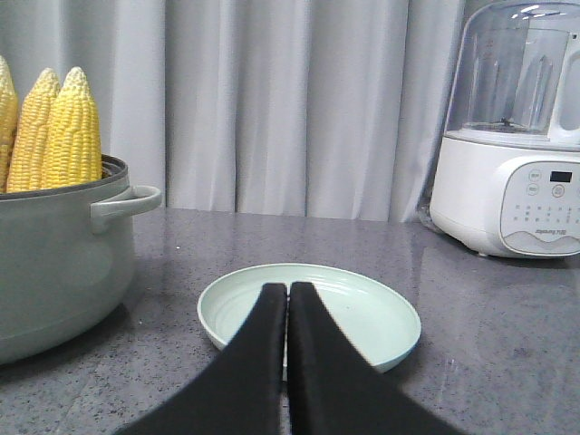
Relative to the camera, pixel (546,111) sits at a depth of 0.653 m.
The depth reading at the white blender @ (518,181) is 0.595 m.
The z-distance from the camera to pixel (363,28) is 0.739 m.
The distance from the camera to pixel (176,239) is 0.641 m.
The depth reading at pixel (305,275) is 0.496 m.
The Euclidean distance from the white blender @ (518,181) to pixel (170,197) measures 0.560 m.
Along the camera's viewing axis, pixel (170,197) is 0.808 m out.
